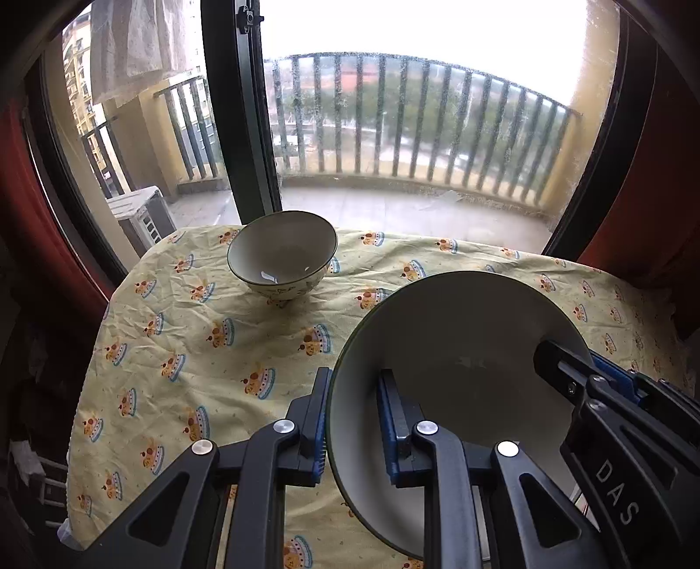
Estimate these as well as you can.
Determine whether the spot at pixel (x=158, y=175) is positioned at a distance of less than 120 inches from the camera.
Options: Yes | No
Yes
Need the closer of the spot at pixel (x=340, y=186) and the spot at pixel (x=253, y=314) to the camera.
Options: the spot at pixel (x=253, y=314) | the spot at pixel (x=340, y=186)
the spot at pixel (x=253, y=314)
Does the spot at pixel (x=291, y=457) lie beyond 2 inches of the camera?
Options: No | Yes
Yes
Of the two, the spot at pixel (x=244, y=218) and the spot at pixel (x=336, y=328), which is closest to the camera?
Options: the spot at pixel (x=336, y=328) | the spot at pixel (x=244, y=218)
the spot at pixel (x=336, y=328)
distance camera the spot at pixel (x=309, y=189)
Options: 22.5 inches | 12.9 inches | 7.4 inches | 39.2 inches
22.5 inches
